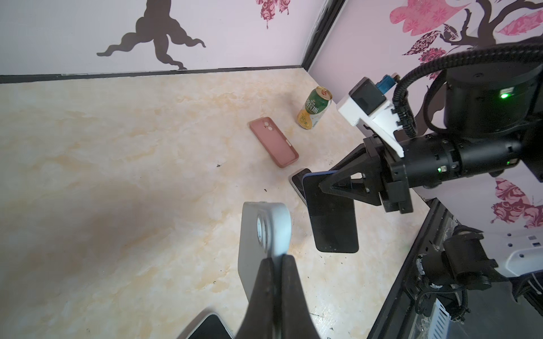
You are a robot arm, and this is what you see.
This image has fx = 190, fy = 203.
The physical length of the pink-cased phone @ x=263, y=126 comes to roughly 15.4 cm.
